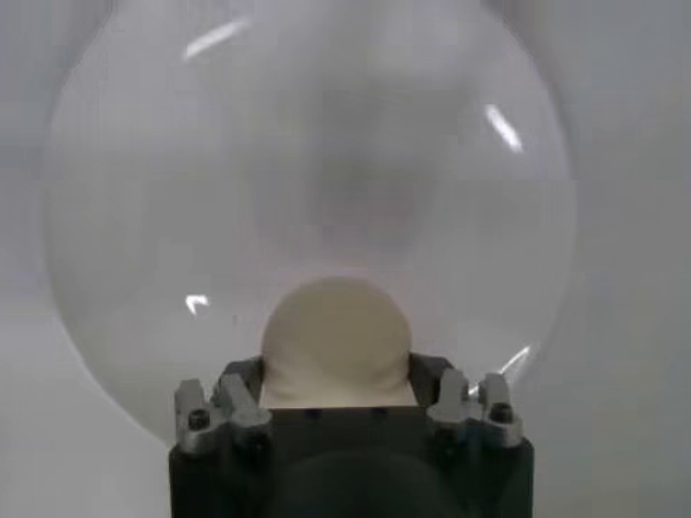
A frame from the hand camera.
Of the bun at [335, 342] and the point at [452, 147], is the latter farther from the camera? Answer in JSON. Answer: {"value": true}
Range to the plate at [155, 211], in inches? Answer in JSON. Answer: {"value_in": 10.9}
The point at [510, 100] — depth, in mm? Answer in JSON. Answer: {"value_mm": 293}
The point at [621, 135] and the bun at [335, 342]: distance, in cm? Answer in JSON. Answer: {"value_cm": 25.2}
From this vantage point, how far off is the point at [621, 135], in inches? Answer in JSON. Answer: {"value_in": 12.9}
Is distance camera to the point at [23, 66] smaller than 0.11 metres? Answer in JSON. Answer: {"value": false}
